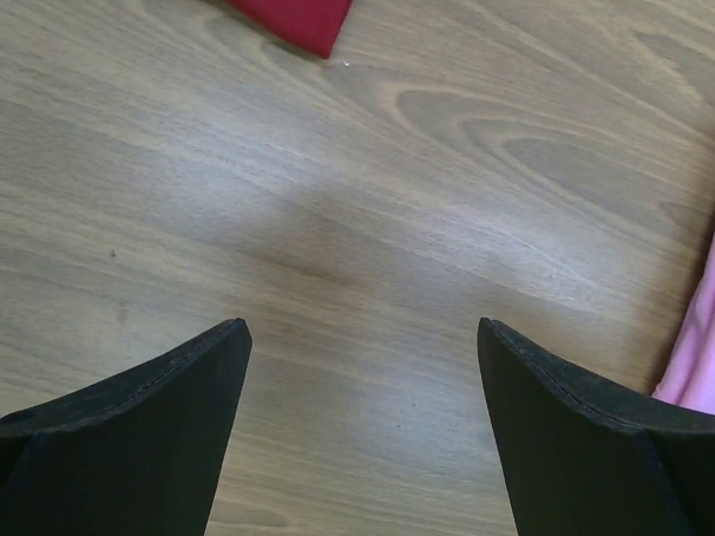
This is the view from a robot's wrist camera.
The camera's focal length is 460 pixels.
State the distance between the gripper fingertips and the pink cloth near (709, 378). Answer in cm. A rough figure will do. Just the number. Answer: 20
